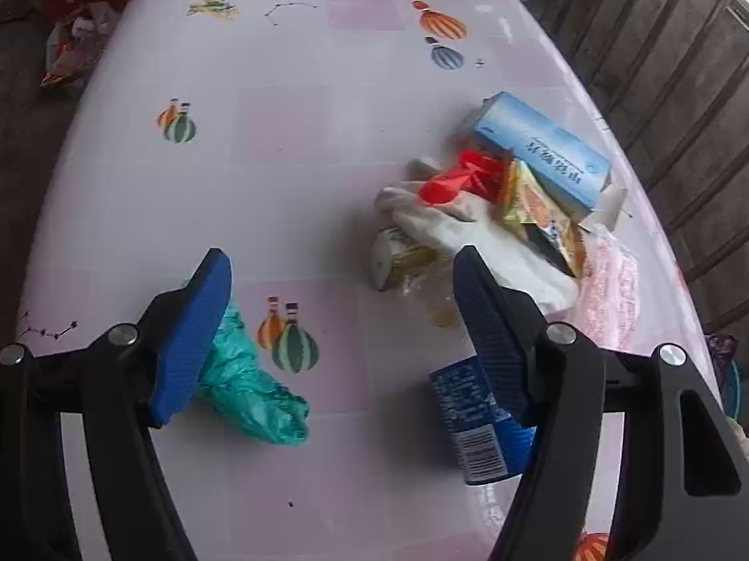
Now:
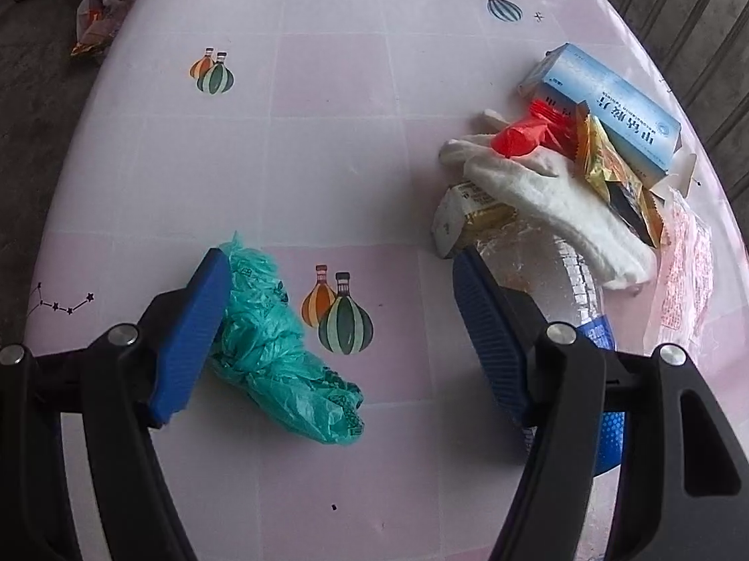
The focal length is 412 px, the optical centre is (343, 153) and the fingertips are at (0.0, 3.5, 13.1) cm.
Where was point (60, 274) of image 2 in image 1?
[46, 304]
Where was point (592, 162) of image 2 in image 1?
[509, 207]
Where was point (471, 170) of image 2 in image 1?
[398, 217]
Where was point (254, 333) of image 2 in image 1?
[216, 354]
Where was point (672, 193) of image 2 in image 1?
[596, 228]
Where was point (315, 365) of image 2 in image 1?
[268, 381]
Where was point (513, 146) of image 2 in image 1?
[434, 196]
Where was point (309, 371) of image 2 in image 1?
[263, 385]
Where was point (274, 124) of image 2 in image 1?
[232, 171]
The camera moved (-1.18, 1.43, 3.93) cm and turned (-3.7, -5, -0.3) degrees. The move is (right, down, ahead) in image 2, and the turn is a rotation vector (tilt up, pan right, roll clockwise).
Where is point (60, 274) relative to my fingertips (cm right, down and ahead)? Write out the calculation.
Match in image 1: (46, 304)
Lens distortion: too large to triangulate
Depth by eye ≈ 21.8 cm
Right of the camera ≈ -18.9 cm
Down from the camera ≈ 8.1 cm
From the fingertips = (right, down, depth) − fingertips = (-18.9, 8.1, 21.8) − (0.0, 3.5, 13.1) = (-18.9, 4.6, 8.7) cm
Between the fingers? no
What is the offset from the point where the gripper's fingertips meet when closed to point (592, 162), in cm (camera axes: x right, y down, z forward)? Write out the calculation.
Match in image 1: (509, 207)
Lens distortion: too large to triangulate
Depth by eye ≈ 21.0 cm
Right of the camera ≈ 14.5 cm
Down from the camera ≈ 0.5 cm
From the fingertips = (right, down, depth) − fingertips = (14.5, 0.5, 21.0) − (0.0, 3.5, 13.1) = (14.5, -3.0, 7.9) cm
Between the fingers? no
